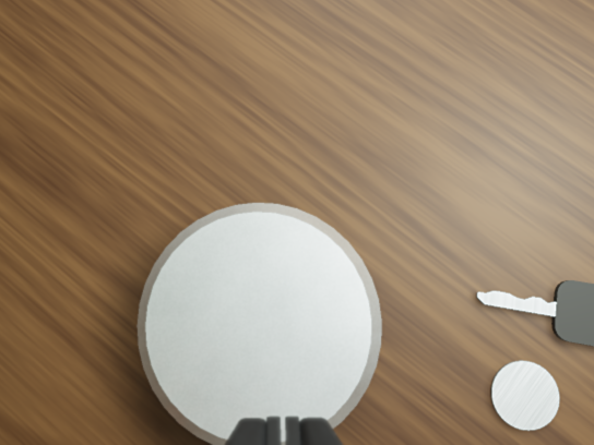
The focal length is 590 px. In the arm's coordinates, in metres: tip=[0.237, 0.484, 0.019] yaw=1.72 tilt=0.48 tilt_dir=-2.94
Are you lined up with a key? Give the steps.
Key: at (568, 311)
Where the gripper would land: (289, 369)
Error right in the picture ≈ 0.106 m
Error up in the picture ≈ 0.017 m
Picture right, in the arm's axes = (cos(yaw), sin(yaw)) = (cos(1.72), sin(1.72)) = (-0.149, 0.989)
Picture up, in the arm's axes = (-sin(yaw), cos(yaw)) = (-0.989, -0.149)
Move = error right · picture right + error up · picture up = 0.106 · (-0.149, 0.989) + 0.017 · (-0.989, -0.149) = (-0.033, 0.102) m
New position = tip + move = (0.237, 0.484) + (-0.033, 0.102) = (0.204, 0.586) m
Length of the move = √((-0.033)² + 0.102²) = 0.107 m
Lined up (within 0.02 m)? 0.107 ≥ 0.02, so no
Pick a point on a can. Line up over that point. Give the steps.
Can: at (258, 321)
Where the gripper would land: (289, 369)
Error right in the picture ≈ -0.011 m
Error up in the picture ≈ 0.016 m
Picture right, in the arm's axes = (cos(yaw), sin(yaw)) = (cos(1.72), sin(1.72)) = (-0.149, 0.989)
Picture up, in the arm's axes = (-sin(yaw), cos(yaw)) = (-0.989, -0.149)
Move = error right · picture right + error up · picture up = -0.011 · (-0.149, 0.989) + 0.016 · (-0.989, -0.149) = (-0.014, -0.013) m
New position = tip + move = (0.237, 0.484) + (-0.014, -0.013) = (0.223, 0.471) m
Length of the move = √((-0.014)² + (-0.013)²) = 0.019 m
Lined up already (within 0.02 m)? 0.019 < 0.02, so yes
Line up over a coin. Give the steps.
Coin: at (524, 395)
Where the gripper would land: (289, 369)
Error right in the picture ≈ 0.087 m
Error up in the picture ≈ -0.013 m
Picture right, in the arm's axes = (cos(yaw), sin(yaw)) = (cos(1.72), sin(1.72)) = (-0.149, 0.989)
Picture up, in the arm's axes = (-sin(yaw), cos(yaw)) = (-0.989, -0.149)
Move = error right · picture right + error up · picture up = 0.087 · (-0.149, 0.989) + (-0.013) · (-0.989, -0.149) = (0.000, 0.088) m
New position = tip + move = (0.237, 0.484) + (0.000, 0.088) = (0.237, 0.572) m
Length of the move = √(0.000² + 0.088²) = 0.088 m
Lined up already (within 0.02 m)? 0.088 ≥ 0.02, so no
